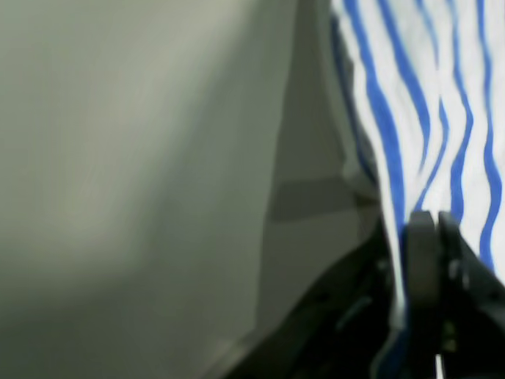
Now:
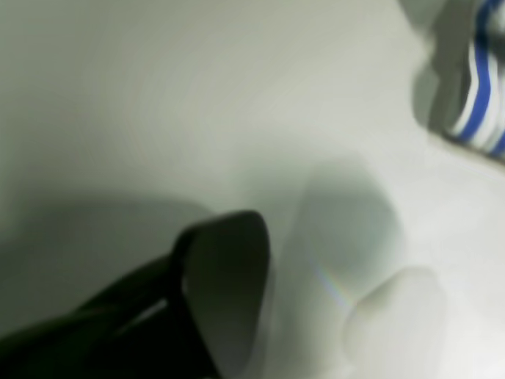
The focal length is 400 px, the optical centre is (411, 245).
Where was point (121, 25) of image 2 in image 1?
out of view
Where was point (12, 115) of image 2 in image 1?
out of view
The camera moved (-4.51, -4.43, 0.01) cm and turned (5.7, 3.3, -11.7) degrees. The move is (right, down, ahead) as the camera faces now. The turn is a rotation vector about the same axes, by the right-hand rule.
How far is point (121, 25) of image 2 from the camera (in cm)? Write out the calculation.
Same point in image 1: out of view, so can't triangulate
Estimated depth ≈ 11.5 cm
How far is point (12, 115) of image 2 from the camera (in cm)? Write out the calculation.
Same point in image 1: out of view, so can't triangulate
Estimated depth ≈ 10.4 cm
